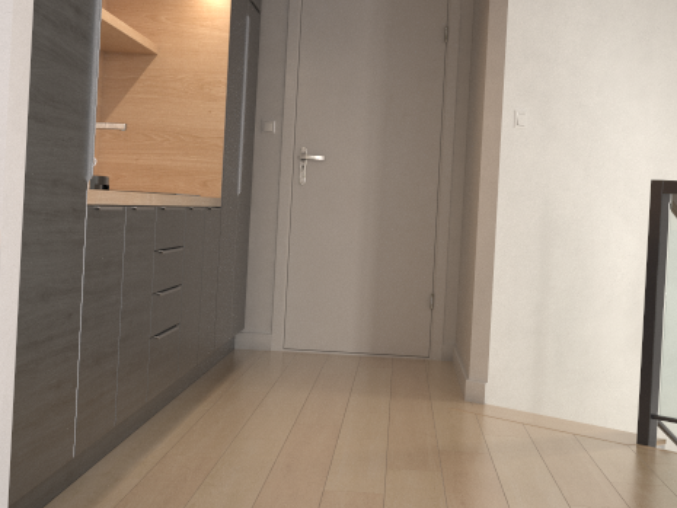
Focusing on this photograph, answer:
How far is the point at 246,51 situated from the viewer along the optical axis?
671 centimetres

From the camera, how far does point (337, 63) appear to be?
23.9ft

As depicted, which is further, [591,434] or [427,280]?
[427,280]

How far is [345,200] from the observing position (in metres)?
7.31

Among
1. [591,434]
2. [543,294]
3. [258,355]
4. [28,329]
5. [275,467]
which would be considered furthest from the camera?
[258,355]

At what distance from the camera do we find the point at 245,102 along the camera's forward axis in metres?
6.71

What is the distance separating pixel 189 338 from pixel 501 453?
1.51 m

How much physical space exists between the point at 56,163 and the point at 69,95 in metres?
0.20

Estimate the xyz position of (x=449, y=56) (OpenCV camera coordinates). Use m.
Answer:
(0.62, -1.12, 7.25)

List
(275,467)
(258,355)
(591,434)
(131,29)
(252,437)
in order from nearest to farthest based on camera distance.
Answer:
(275,467), (252,437), (591,434), (131,29), (258,355)

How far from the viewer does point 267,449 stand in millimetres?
4421

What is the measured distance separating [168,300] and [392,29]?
9.72 feet

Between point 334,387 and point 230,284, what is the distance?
97cm

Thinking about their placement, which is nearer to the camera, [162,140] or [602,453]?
[602,453]

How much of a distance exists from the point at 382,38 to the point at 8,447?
15.6 ft

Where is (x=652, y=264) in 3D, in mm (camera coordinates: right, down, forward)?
(1184, 38, 4858)

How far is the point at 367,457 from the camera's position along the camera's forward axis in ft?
14.3

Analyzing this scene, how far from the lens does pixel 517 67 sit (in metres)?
5.72

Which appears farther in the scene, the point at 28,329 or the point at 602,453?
the point at 602,453

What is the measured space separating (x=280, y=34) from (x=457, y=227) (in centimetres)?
149

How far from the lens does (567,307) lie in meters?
6.06

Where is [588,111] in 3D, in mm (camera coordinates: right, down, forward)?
(1185, -676, 6087)

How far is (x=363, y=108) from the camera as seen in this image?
7288 mm
